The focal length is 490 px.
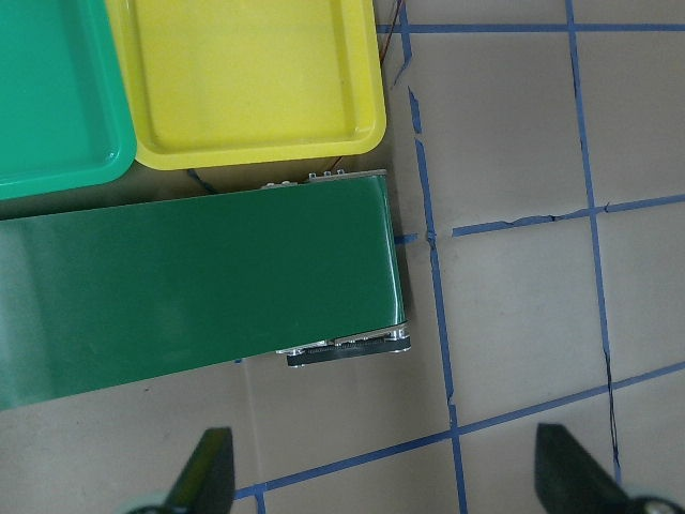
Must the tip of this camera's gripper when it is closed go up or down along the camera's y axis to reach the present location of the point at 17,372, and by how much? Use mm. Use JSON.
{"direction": "down", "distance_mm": 35}

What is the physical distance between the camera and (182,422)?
50.1cm

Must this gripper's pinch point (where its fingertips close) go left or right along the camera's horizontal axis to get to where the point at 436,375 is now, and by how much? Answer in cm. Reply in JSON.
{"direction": "right", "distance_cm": 9.3}

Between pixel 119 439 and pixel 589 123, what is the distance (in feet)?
2.195

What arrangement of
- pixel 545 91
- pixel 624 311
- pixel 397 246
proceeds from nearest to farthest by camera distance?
pixel 397 246, pixel 545 91, pixel 624 311

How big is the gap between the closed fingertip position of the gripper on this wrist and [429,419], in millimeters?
458

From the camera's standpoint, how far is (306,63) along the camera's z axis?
20.90 inches

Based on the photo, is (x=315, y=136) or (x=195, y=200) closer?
(x=195, y=200)

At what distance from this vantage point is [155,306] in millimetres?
424

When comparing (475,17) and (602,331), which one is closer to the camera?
(475,17)

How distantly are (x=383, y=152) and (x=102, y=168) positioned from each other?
0.289 meters

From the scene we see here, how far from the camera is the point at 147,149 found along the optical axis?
1.506 feet

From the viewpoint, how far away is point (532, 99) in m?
0.623

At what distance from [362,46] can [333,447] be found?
43.8 centimetres

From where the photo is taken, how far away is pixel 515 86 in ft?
2.017

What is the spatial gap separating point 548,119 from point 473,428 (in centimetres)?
40.1

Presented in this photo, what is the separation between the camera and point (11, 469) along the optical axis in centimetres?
45.4

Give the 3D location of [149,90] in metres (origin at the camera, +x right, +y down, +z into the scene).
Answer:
(-0.195, -0.159, 0.482)

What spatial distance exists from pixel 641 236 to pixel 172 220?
0.615 m

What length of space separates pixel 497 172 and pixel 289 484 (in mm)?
435

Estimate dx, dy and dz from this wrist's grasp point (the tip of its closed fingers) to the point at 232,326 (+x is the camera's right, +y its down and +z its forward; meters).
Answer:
(-0.115, 0.005, 0.285)

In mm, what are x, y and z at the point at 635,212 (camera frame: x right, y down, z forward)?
(395, -57, 680)

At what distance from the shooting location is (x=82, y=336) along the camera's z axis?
40.7 cm

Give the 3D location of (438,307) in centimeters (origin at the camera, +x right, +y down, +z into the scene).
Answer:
(10.6, 6.4, 58.8)

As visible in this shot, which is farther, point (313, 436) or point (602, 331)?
point (602, 331)

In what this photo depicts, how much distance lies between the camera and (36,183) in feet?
1.412

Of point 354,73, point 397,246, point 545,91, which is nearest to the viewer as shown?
point 354,73
